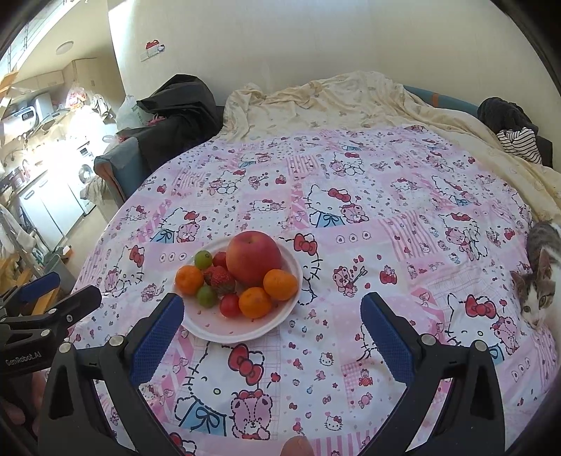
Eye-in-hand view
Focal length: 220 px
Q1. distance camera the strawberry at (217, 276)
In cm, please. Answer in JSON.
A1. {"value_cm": 29.9}

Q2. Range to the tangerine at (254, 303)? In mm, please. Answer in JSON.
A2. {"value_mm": 263}

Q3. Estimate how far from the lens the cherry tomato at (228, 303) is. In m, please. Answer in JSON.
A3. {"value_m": 0.280}

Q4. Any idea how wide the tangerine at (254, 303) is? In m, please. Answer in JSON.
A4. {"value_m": 0.042}

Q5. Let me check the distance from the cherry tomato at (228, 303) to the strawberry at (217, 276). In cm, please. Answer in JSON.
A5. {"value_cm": 4.3}

